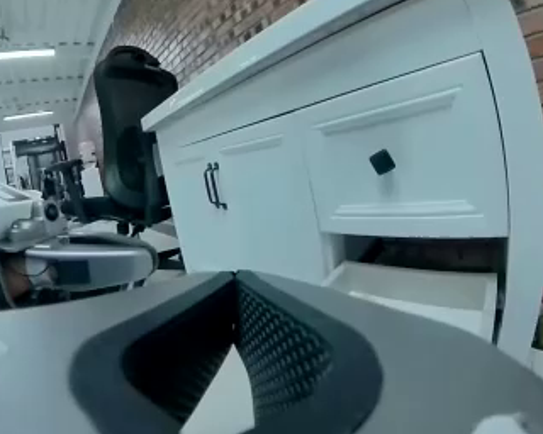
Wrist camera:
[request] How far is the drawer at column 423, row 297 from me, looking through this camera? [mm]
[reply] 412 mm from the camera.
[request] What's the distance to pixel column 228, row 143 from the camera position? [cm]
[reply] Roughly 57.2 cm.
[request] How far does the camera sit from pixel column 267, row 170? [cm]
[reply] 51.6 cm or so.
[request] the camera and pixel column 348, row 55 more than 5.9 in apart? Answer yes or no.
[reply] yes
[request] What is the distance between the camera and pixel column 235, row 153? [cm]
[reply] Depth: 56.9 cm.
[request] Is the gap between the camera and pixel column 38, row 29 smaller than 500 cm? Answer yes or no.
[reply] yes
